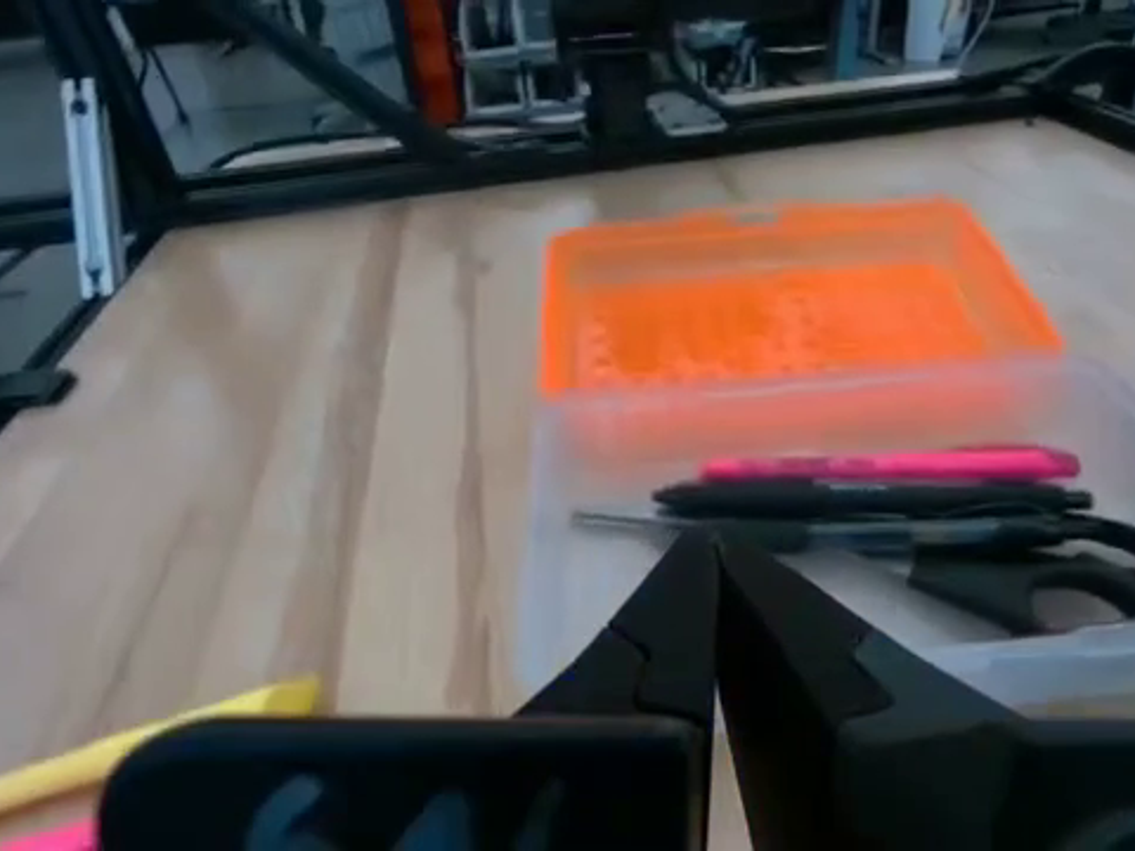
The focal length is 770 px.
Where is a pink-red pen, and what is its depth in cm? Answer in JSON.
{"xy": [880, 464], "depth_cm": 27.7}
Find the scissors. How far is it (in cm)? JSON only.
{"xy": [1048, 575], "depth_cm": 22.8}
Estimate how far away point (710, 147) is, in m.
0.614
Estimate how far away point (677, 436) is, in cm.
30.2
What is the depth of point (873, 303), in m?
0.390
